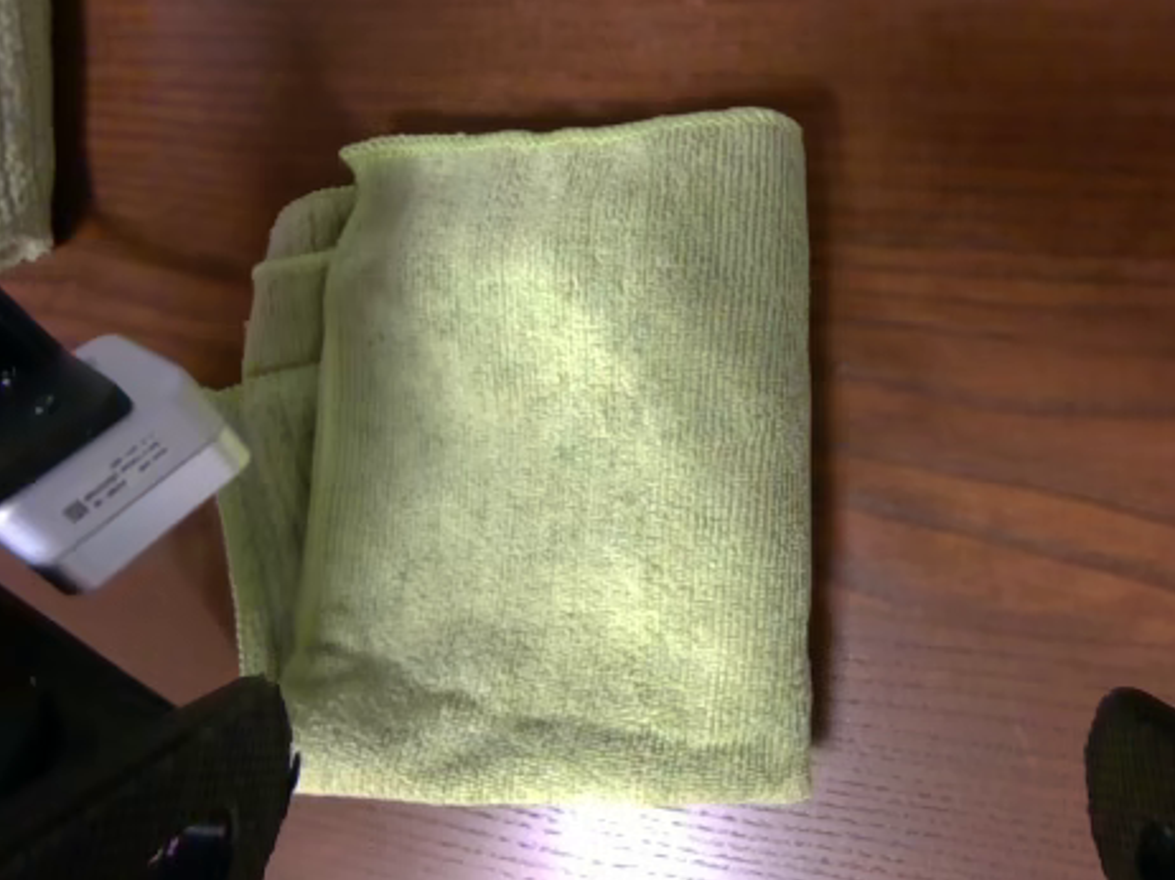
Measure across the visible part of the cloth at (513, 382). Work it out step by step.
True span: about 16.5 cm
Edges: (511, 133), (518, 801)
Apparent span = sqrt((518 - 511)^2 + (801 - 133)^2) = 668 px
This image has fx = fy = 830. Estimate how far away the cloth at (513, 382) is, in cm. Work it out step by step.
Distance = focal length * true span / apparent span = 830 * 16.5 / 668 = 20.5 cm
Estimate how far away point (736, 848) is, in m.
0.220
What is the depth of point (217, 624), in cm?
25.3
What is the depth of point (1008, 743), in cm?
20.3
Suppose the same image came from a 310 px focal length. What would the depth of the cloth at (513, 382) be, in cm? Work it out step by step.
Distance = focal length * true span / apparent span = 310 * 16.5 / 668 = 7.7 cm
